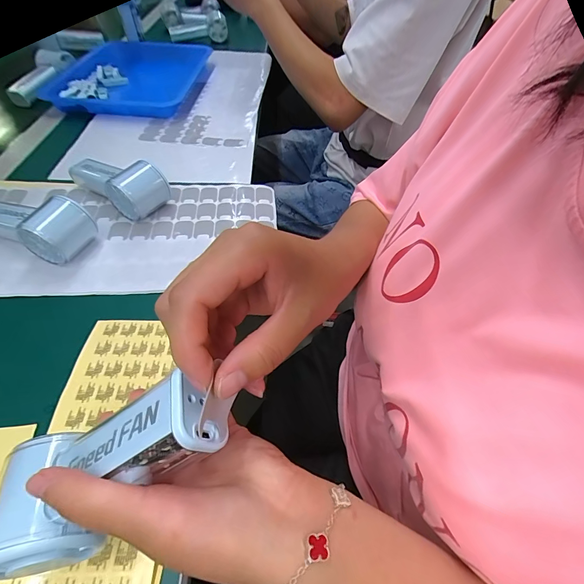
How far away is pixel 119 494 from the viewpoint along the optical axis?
0.460 feet

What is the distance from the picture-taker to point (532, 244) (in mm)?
177

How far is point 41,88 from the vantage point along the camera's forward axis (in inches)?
24.84

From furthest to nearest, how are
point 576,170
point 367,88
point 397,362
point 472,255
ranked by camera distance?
point 367,88
point 397,362
point 472,255
point 576,170

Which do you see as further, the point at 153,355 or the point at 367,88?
the point at 367,88

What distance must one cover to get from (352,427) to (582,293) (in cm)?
25.6

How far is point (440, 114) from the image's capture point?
0.238 metres

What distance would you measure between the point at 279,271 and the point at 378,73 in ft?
1.441

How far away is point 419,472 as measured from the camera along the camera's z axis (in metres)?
0.194

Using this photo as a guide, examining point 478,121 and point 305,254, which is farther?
point 478,121

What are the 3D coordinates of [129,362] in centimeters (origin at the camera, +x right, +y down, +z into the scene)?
(-15.1, 6.5, 30.3)

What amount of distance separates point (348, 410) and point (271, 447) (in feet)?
0.659

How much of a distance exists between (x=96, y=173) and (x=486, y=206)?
47.0 centimetres

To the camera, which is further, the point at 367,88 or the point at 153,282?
the point at 367,88

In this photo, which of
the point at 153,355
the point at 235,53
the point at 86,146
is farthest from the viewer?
the point at 235,53

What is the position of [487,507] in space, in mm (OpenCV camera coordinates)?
(93, 102, 155)

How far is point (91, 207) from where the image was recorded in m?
0.450

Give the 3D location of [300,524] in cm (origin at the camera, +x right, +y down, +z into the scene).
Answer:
(0.4, 10.3, 14.5)

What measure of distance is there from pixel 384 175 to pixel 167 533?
0.337 meters

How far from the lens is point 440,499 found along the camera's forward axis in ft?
0.581

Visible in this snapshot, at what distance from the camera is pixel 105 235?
415 millimetres

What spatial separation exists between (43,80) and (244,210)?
1.866 ft

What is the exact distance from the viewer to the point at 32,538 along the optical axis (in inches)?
6.15
